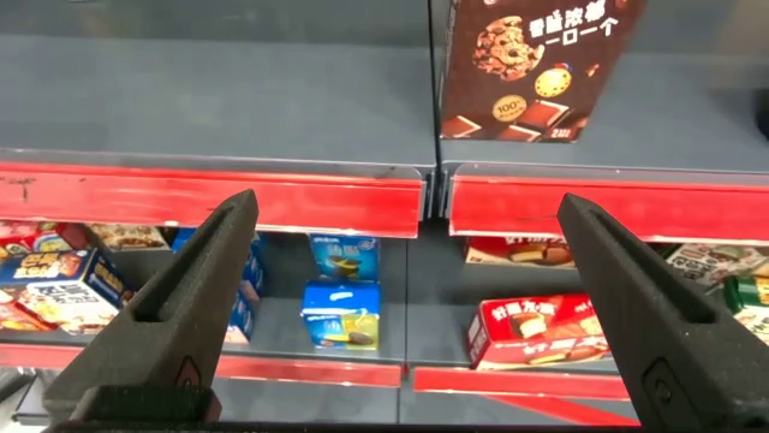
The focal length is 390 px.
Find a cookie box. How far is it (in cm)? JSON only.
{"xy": [340, 304], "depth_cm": 48.9}
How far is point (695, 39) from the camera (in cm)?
31.9
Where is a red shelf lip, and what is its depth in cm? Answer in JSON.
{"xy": [329, 203], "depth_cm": 25.2}
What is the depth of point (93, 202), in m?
0.254
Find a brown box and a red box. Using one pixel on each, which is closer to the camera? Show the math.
Brown box: pixel (535, 48), depth ≈ 20.3 cm
Red box: pixel (532, 331), depth ≈ 48.2 cm
Depths: 20.3 < 48.2
Answer: brown box
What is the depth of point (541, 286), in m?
0.630
